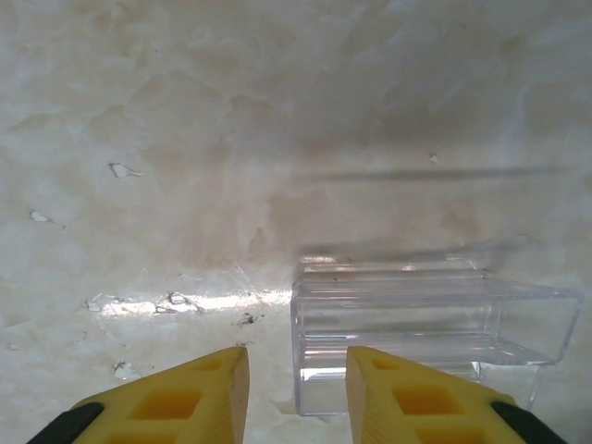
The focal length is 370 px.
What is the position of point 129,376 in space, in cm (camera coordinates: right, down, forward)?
(-9.7, 8.7, 21.0)

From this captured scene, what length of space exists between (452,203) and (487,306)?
6.0 cm

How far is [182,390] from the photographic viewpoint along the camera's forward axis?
0.071 meters

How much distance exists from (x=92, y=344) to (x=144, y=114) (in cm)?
13.2

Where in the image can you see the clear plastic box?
(435, 343)

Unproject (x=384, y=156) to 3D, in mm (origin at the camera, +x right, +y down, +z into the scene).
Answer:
(43, -33, 176)

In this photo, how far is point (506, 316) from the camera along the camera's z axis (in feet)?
0.636

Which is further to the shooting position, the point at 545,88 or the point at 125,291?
the point at 125,291

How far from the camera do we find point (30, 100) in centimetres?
17.2

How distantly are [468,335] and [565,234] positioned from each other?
0.235 ft

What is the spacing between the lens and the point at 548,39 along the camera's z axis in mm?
162

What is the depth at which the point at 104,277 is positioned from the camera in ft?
0.636

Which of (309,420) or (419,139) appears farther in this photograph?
(309,420)

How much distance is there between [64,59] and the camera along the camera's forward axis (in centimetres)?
16.7

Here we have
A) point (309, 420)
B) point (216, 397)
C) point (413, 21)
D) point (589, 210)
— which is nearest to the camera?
point (216, 397)

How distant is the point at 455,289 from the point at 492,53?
0.116 meters

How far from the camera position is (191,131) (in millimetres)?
174

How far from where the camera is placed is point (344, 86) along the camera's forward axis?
0.168m
